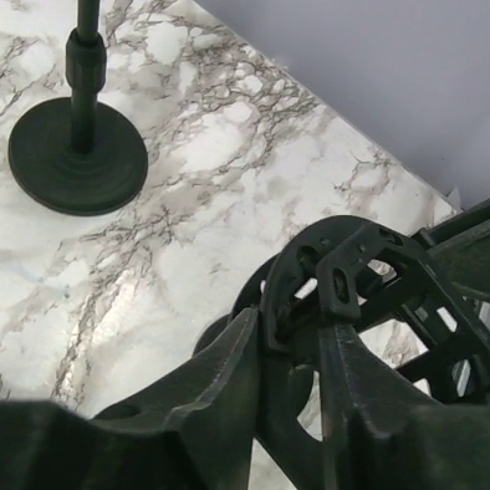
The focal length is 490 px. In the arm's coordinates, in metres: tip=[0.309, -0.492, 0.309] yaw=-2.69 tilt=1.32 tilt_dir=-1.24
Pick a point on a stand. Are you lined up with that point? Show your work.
Stand: pixel (78, 158)
Where the gripper would land, going straight down: (294, 322)
Error right in the picture ≈ -0.090 m
Error up in the picture ≈ 0.200 m
Picture right, in the arm's axes = (cos(yaw), sin(yaw)) = (cos(-2.69), sin(-2.69)) = (-0.900, -0.436)
Picture up, in the arm's axes = (-sin(yaw), cos(yaw)) = (0.436, -0.900)
Move = error right × picture right + error up × picture up = -0.090 × (-0.900, -0.436) + 0.200 × (0.436, -0.900) = (0.168, -0.141) m
Target = tip + move = (0.309, -0.492) + (0.168, -0.141) = (0.477, -0.633) m
Distance to move = √(0.168² + (-0.141)²) = 0.219 m
Lined up (within 0.02 m)? 0.219 ≥ 0.02, so no
